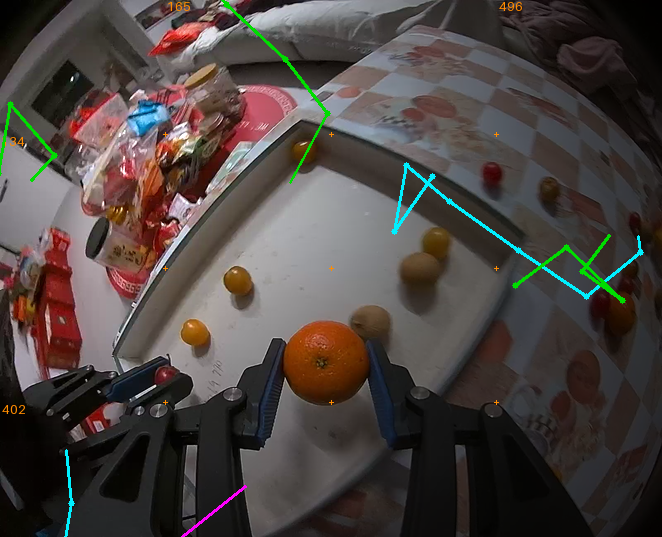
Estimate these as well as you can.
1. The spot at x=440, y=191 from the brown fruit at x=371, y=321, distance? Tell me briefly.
About 10.5cm, straight-line.
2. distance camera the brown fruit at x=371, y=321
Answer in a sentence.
It's roughly 14.5cm from the lens.
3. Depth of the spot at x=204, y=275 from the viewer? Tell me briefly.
Roughly 21.0cm from the viewpoint.
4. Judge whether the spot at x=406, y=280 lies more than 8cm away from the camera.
Yep.
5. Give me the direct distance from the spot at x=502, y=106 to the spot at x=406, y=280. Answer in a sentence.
I get 26.6cm.
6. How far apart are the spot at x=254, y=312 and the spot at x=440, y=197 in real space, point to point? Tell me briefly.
Close to 16.3cm.
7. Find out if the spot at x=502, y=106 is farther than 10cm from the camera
Yep.
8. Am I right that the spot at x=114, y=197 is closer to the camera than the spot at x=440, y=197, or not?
Nope.
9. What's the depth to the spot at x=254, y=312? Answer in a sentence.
The depth is 18.6cm.
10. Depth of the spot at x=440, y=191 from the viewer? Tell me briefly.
Looks like 16.1cm.
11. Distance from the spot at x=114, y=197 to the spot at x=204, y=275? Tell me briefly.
Roughly 54.2cm.
